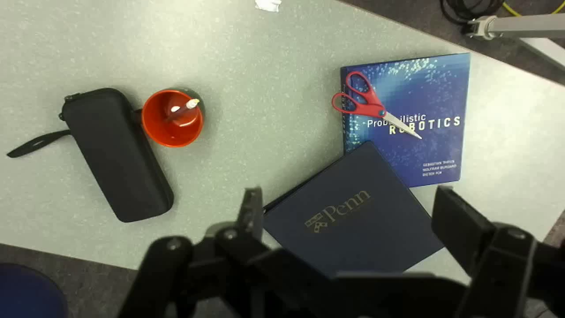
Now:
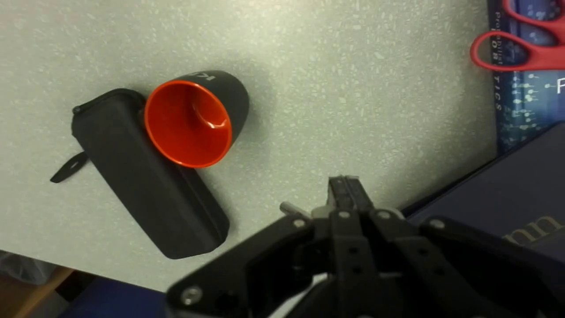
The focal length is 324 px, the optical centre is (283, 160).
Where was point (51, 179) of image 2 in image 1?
[8, 154]
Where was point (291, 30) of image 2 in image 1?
[238, 72]
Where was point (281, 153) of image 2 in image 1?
[220, 147]
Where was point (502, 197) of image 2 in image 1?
[343, 178]
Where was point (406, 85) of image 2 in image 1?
[300, 114]
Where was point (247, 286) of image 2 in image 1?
on the gripper
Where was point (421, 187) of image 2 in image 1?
[304, 176]
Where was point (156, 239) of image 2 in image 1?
[115, 204]
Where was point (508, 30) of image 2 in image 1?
[348, 93]
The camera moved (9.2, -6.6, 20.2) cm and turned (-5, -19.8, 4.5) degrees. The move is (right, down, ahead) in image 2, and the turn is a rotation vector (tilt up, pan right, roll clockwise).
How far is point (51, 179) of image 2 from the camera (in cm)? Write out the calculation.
In image 1: (8, 154)
Lens distortion: small
With the camera's turn undone = (8, 154) rotated by (5, 19.8, -4.5) degrees = (161, 143)
Parallax in x = 161 − 51 = 110 px
Pixels from centre = 161 − 283 = -122 px
Depth = (focal length × move right − pixels from centre × move ahead) ÷ parallax = (324 × 9.2 − (-122) × 20.2) ÷ 110 = (2980.8 − (-2464.4)) ÷ 110 = 5445.2 ÷ 110 = 49.5 cm
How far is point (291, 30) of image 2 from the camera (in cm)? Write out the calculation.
In image 1: (238, 72)
Lens distortion: small
With the camera's turn undone = (238, 72) rotated by (5, 19.8, -4.5) degrees = (343, 39)
Parallax in x = 343 − 291 = 52 px
Pixels from centre = 343 − 283 = 60 px
Depth = (focal length × move right − pixels from centre × move ahead) ÷ parallax = (324 × 9.2 − 60 × 20.2) ÷ 52 = (2980.8 − 1212) ÷ 52 = 1768.8 ÷ 52 = 34.0 cm
